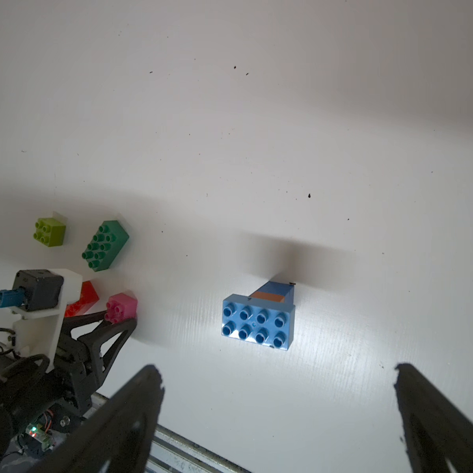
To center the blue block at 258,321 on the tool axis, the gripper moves 0.5 in left and 3.0 in down.
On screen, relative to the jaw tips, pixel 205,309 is higher.
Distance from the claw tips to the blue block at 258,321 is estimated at 5.2 in.
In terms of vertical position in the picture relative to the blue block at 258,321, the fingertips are further down.
